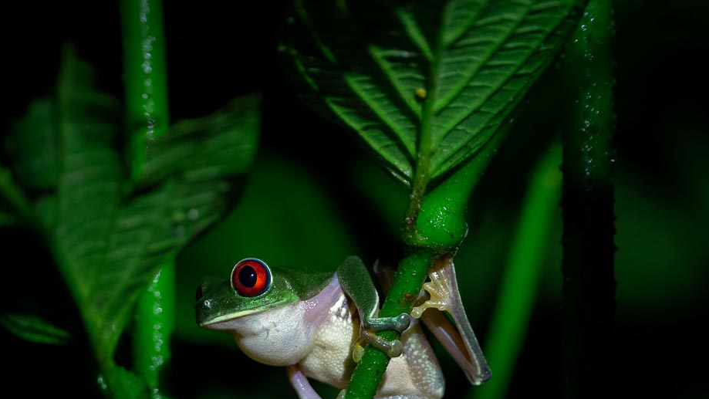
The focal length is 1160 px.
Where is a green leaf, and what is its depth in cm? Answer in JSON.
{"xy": [116, 210], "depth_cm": 20.4}
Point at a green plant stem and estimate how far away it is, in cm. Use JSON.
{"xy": [426, 245], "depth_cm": 22.8}
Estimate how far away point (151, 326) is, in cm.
26.8
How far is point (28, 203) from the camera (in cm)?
19.6
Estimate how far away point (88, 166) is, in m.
0.20
